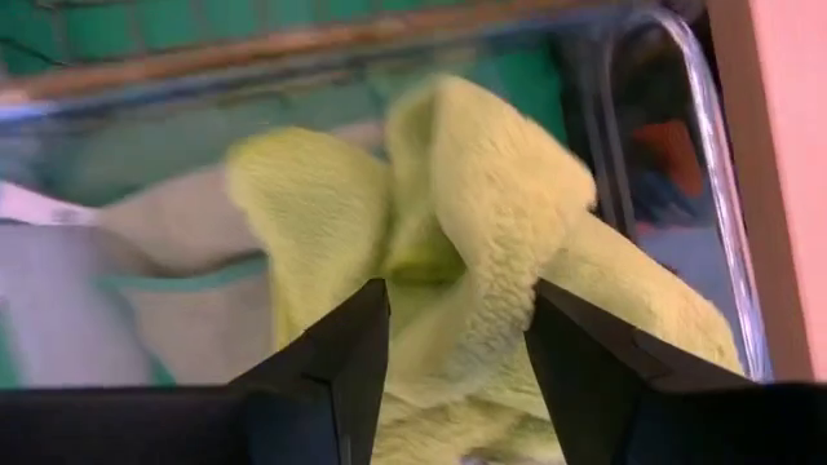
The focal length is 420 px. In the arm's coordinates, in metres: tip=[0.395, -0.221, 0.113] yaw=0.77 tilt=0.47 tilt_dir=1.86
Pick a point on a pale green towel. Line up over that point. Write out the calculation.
Pale green towel: at (478, 258)
Where the gripper would land: (454, 304)
Gap right in the image ≈ 0.001 m
Gap up in the image ≈ 0.012 m
Image right, in the arm's axes = (cos(yaw), sin(yaw)) = (cos(0.77), sin(0.77)) = (0.718, 0.696)
Image up, in the arm's axes = (-sin(yaw), cos(yaw)) = (-0.696, 0.718)
Move = gap right × image right + gap up × image up = 0.001 × (0.718, 0.696) + 0.012 × (-0.696, 0.718) = (-0.008, 0.009) m
Target = tip + move = (0.395, -0.221) + (-0.008, 0.009) = (0.387, -0.212) m
Length of the move = √((-0.008)² + 0.009²) = 0.012 m
Already lined up (within 0.02 m)? 0.012 < 0.02, so yes
